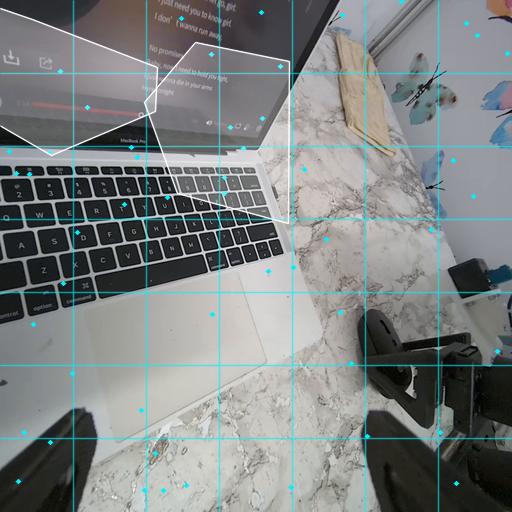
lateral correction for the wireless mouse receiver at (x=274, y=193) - Right
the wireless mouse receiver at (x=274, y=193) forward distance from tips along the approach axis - 286 mm
